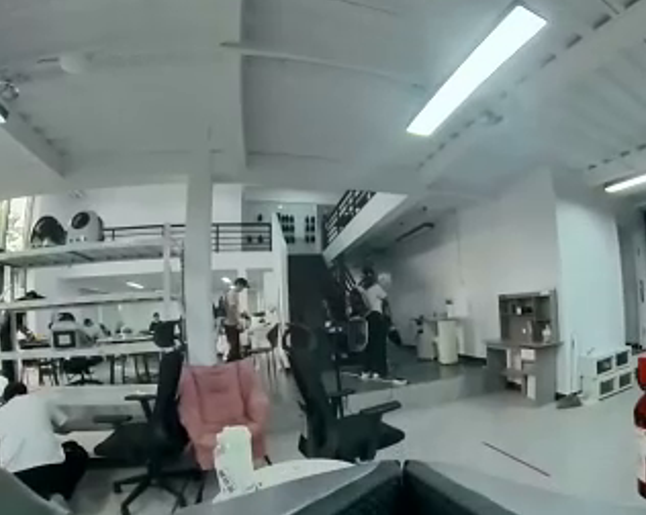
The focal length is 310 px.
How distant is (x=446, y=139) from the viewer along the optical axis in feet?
9.651

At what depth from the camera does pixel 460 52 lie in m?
1.816

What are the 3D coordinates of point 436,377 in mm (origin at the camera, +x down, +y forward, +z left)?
(1515, 3528, -1405)

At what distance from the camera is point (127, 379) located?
418.1 centimetres

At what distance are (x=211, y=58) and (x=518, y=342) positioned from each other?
399.9 centimetres

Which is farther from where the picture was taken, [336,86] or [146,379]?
[146,379]

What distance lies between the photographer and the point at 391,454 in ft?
7.250

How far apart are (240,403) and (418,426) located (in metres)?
1.755

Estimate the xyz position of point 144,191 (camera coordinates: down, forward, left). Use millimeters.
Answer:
(-1553, 6925, 4052)

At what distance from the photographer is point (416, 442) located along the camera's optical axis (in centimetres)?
236.7

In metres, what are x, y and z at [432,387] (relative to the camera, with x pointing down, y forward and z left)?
(1.558, 3.322, -1.276)

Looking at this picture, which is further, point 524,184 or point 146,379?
point 146,379

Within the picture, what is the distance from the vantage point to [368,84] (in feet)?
7.448

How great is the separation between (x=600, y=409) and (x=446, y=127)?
330.1 cm

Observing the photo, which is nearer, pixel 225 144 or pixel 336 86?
pixel 336 86

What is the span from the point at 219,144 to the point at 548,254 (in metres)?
3.743

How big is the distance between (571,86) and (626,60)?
0.489 meters

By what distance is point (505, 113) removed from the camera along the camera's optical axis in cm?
218.8

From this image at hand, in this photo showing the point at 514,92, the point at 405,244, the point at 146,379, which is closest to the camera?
the point at 514,92

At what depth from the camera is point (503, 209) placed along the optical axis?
3.679 metres

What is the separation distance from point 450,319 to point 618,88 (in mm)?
3734

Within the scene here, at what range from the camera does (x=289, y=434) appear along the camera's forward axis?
9.278 feet

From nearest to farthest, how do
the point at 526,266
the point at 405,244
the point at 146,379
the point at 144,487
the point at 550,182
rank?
the point at 144,487
the point at 550,182
the point at 526,266
the point at 146,379
the point at 405,244
